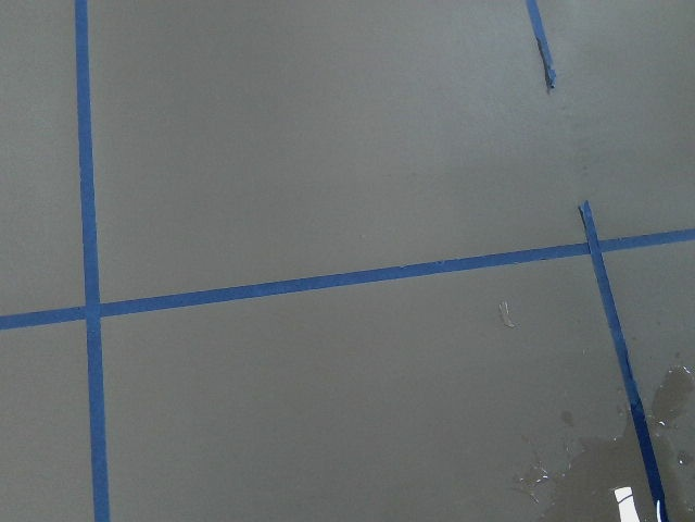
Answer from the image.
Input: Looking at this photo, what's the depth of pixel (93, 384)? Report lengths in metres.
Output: 0.363 metres from the camera.
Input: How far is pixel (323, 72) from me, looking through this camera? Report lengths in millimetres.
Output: Approximately 435 millimetres.
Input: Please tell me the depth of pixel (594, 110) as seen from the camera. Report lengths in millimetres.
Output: The camera is 456 millimetres from pixel (594, 110).
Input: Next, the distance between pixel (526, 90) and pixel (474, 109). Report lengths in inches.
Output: Just about 2.1 inches.
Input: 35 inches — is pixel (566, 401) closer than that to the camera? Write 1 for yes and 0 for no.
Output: 1
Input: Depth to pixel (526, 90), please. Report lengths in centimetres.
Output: Close to 45.2 centimetres.
